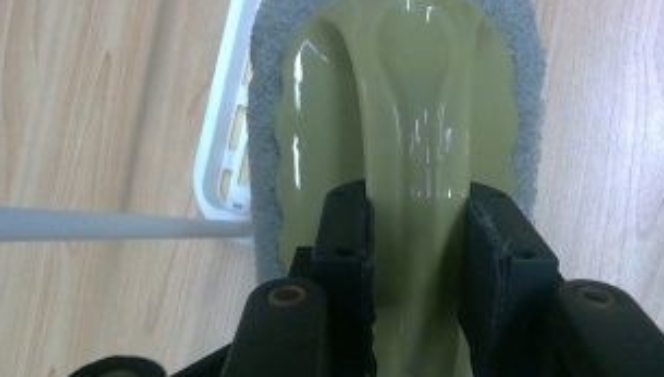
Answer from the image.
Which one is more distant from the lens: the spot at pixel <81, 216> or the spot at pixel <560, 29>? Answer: spot at pixel <560, 29>
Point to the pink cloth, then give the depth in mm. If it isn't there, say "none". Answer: none
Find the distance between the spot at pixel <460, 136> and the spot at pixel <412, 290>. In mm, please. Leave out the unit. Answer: 33
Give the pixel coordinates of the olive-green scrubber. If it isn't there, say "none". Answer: <399, 142>
